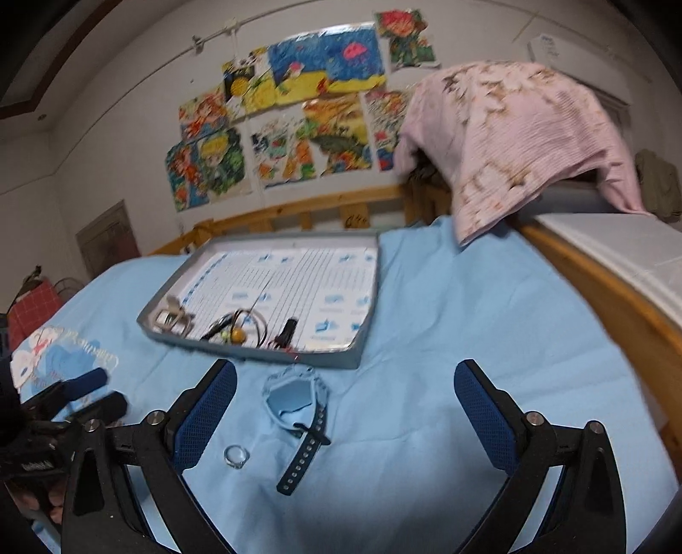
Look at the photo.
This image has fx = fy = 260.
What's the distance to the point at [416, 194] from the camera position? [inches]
~39.7 inches

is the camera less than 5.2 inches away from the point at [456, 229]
No

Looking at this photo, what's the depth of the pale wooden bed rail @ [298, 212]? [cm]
~112.7 centimetres

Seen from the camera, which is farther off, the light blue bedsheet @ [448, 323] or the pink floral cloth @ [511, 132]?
The pink floral cloth

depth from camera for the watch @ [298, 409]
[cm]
~21.5 centimetres

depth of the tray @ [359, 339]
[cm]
~25.0 centimetres

